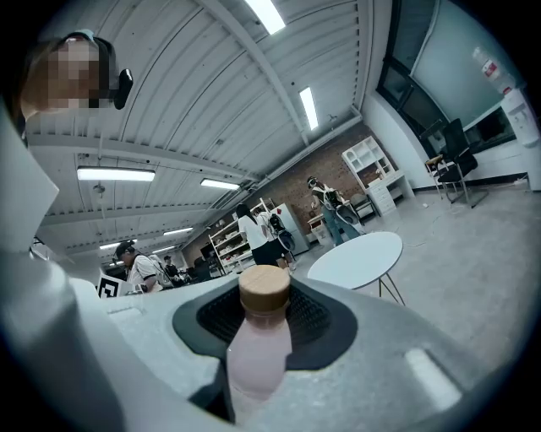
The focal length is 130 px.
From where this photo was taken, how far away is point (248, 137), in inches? 101.2in
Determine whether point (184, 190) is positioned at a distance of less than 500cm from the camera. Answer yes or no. yes
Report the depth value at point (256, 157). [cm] 340.6cm
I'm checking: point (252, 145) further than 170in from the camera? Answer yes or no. no
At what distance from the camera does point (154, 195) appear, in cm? 253.8cm
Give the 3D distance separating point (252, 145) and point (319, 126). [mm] 2137mm
